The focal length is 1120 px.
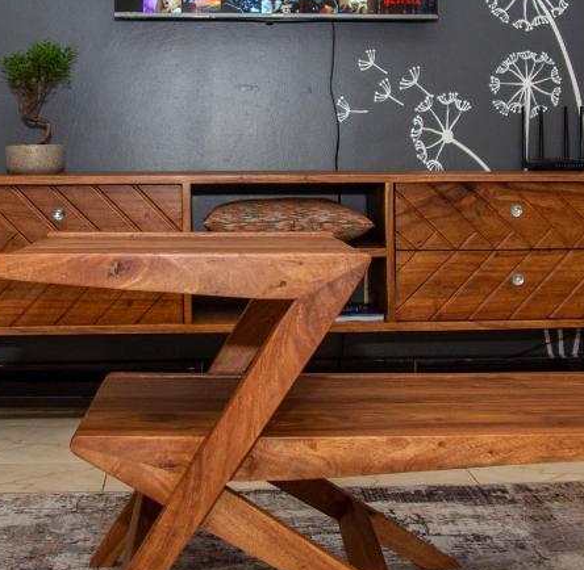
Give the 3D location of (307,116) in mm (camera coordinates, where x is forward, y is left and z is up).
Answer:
(3480, -47, 528)

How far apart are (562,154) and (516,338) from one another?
0.60m

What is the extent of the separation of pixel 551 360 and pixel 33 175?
1656 millimetres

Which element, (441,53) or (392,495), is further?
(441,53)

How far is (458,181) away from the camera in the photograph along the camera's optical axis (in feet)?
9.94

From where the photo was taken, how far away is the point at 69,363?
340cm

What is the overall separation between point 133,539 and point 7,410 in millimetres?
1820

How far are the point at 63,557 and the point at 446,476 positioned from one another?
945 mm

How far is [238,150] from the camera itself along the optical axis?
11.4ft

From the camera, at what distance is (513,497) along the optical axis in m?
2.44

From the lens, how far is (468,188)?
304cm

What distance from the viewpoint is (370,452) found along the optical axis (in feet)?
4.94

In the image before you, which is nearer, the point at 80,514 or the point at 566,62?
the point at 80,514

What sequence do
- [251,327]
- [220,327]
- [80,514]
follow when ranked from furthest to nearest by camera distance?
1. [220,327]
2. [80,514]
3. [251,327]

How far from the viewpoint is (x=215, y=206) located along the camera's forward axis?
138 inches

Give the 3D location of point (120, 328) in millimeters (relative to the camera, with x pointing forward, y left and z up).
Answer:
(3078, 465, -118)

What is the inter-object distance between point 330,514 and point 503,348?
5.93 ft

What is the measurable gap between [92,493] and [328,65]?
158 cm

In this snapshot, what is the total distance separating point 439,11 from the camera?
3.45m

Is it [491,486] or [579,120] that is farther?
[579,120]

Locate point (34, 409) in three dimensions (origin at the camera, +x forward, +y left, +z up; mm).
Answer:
(3483, 783, -377)

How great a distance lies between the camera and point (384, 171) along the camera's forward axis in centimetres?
332

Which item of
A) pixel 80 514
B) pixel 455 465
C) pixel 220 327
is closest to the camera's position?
pixel 455 465
